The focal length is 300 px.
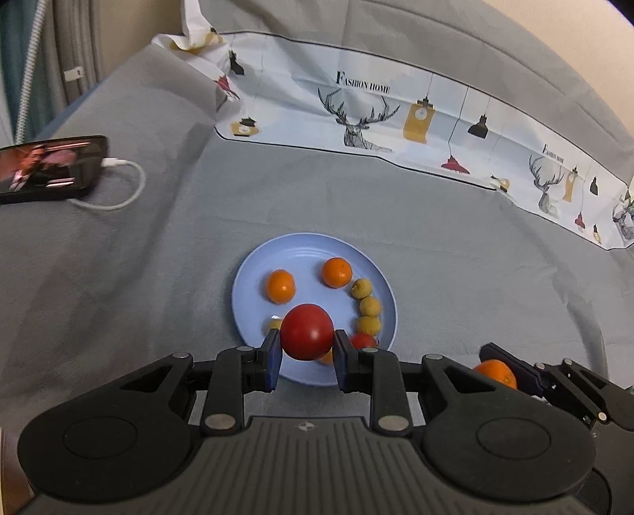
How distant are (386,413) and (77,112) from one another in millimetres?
381

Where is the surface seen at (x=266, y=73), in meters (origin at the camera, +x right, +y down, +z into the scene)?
(-0.086, -0.385, 0.502)

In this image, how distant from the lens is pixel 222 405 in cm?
6.7

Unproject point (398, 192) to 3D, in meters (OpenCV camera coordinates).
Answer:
(0.165, -0.132, 0.513)

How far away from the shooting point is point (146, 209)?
277 millimetres

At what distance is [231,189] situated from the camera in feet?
1.407

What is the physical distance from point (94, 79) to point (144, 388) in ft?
3.255

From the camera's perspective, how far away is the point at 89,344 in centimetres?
18.7

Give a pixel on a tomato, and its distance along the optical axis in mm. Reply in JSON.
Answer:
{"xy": [306, 331], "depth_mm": 137}

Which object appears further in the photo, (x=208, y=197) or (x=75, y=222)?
(x=208, y=197)

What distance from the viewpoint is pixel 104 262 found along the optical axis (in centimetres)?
21.5

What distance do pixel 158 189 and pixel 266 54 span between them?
0.387m

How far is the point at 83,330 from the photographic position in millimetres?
181

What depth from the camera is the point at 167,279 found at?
12.61 inches

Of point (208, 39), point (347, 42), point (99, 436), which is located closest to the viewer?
point (99, 436)

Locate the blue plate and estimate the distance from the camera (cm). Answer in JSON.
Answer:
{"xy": [253, 273], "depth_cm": 34.2}

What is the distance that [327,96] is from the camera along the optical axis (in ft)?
1.821

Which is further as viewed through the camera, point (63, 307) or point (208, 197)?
point (208, 197)

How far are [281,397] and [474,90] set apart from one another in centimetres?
72.3
